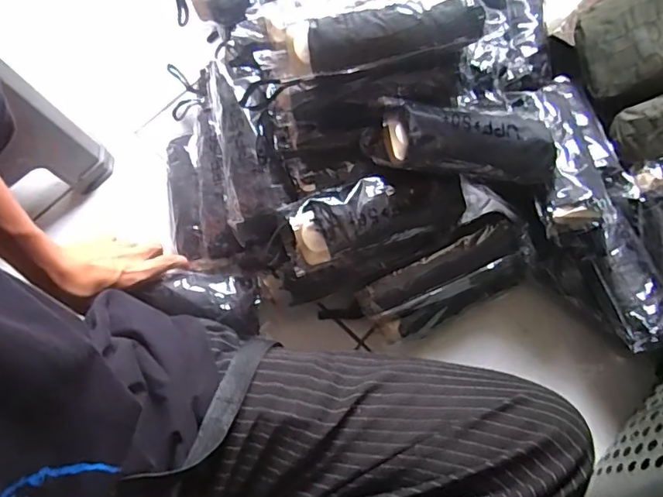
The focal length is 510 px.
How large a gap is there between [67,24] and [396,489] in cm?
197.1

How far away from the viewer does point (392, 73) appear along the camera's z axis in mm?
466

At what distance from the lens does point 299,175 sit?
0.512 metres

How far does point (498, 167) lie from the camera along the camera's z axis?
487 mm

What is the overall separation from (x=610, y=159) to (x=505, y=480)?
354mm

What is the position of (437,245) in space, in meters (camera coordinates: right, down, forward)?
(0.110, -0.004, 0.536)

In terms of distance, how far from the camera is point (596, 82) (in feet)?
1.967

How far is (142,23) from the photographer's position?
1.888 meters

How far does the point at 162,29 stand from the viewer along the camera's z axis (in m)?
1.914

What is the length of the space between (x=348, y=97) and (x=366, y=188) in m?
0.086

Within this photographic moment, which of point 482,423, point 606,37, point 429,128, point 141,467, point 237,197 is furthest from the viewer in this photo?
point 606,37

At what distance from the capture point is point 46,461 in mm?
244

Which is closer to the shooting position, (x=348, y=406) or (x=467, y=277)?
(x=348, y=406)

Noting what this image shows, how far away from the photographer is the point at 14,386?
21.0 centimetres

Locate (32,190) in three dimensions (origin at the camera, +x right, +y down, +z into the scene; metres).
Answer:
(-0.370, -0.071, 0.635)

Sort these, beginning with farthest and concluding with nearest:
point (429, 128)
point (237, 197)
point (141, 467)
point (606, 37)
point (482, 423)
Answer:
point (606, 37) > point (237, 197) > point (429, 128) > point (482, 423) > point (141, 467)

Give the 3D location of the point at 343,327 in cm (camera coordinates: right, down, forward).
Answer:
(1.4, 9.1, 58.9)

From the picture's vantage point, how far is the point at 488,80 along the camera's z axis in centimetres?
50.3

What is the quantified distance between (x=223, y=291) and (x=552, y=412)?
339 millimetres

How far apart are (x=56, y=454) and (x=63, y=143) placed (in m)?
0.427

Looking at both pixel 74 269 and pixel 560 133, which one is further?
pixel 560 133

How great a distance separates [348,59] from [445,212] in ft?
0.567

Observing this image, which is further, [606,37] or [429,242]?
[606,37]
